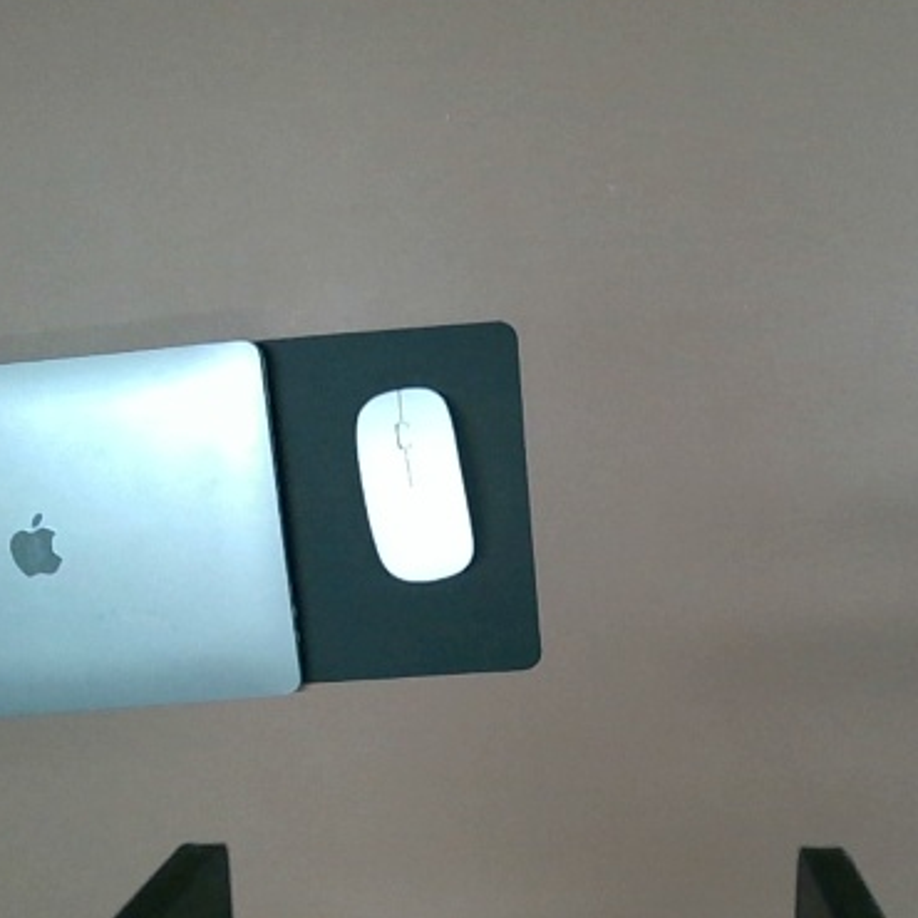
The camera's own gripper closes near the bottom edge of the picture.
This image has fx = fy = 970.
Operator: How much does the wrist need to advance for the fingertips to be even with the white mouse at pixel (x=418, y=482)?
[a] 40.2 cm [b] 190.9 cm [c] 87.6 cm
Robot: [a] 40.2 cm
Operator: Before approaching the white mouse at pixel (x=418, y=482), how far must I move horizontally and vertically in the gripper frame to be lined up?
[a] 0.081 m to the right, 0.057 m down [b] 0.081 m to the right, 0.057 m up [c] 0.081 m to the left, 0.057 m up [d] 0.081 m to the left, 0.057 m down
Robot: [c] 0.081 m to the left, 0.057 m up
